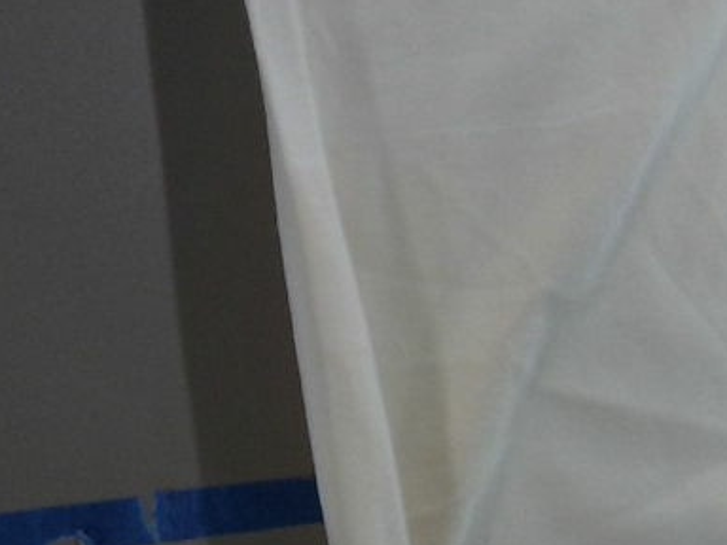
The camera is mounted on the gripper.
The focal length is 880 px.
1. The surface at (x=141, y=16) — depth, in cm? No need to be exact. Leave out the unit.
17
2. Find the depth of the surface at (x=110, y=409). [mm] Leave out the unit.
170
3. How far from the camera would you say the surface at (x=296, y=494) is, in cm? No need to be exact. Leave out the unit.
18
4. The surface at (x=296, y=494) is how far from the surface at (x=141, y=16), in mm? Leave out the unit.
100
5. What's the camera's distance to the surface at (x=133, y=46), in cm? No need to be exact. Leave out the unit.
17
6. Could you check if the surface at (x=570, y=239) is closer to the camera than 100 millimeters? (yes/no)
no
